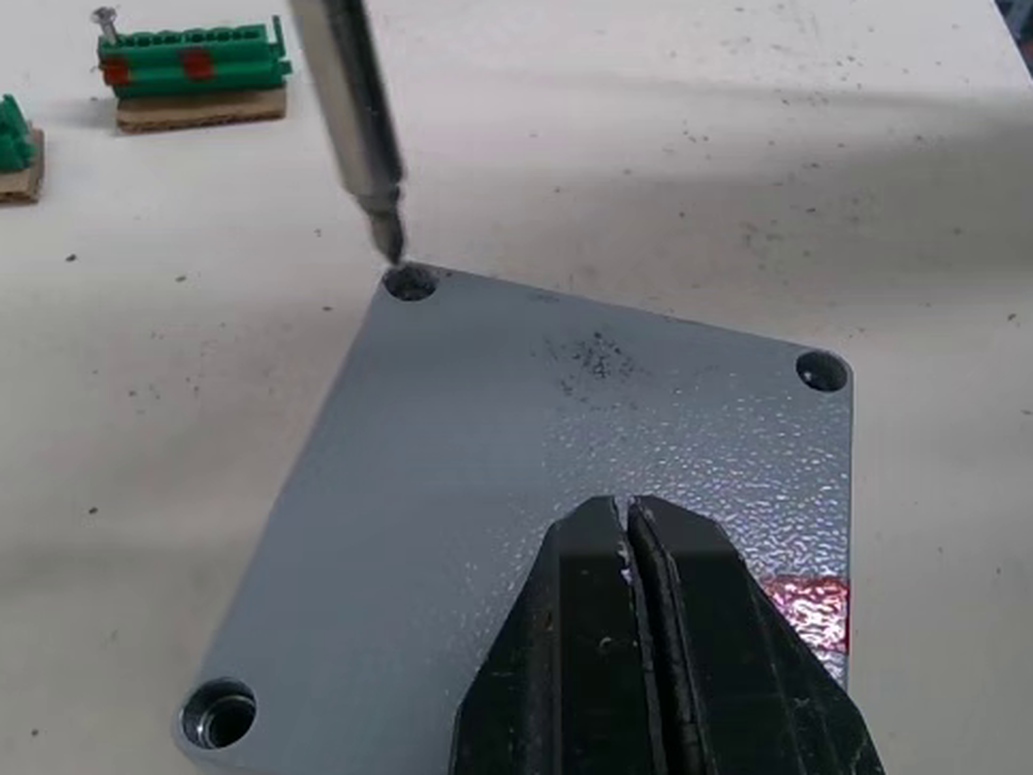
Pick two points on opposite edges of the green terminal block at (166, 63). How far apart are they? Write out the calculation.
True size: about 4.6 cm
Edge pixels: (102, 69), (284, 52)
Apparent size = sqrt((284 - 102)^2 + (69 - 52)^2) = 183 px
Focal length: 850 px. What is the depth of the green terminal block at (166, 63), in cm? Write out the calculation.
Distance from the camera = focal length * true size / apparent size = 850 * 4.6 / 183 = 21.4 cm
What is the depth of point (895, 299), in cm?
20.8
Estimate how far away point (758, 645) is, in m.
0.069
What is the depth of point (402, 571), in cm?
10.0
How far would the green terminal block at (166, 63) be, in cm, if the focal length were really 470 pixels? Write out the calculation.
Distance from the camera = focal length * true size / apparent size = 470 * 4.6 / 183 = 11.8 cm
